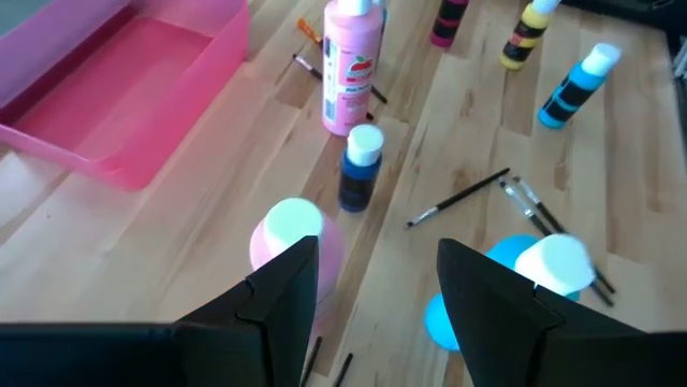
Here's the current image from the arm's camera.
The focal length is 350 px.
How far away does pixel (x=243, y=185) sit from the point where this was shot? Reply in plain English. Seen from the camera, pixel (x=243, y=185) lies at a depth of 14in.
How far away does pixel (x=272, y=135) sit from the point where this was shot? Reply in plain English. Seen from the camera, pixel (x=272, y=135) lies at a depth of 15in.
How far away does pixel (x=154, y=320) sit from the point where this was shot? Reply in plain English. Seen from the camera, pixel (x=154, y=320) lies at a depth of 11in.
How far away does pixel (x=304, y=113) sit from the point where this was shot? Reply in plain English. Seen from the camera, pixel (x=304, y=113) lies at a depth of 16in.
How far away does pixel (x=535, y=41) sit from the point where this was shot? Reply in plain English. Seen from the camera, pixel (x=535, y=41) lies at a depth of 17in.
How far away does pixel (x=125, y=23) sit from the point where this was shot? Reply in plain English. Seen from the camera, pixel (x=125, y=23) lies at a depth of 18in.
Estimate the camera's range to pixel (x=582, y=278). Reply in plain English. The distance between the camera and pixel (x=582, y=278) comes out to 6in.
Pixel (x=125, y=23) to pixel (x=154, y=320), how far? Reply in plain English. The 3D distance between pixel (x=125, y=23) and pixel (x=154, y=320) comes to 16in.
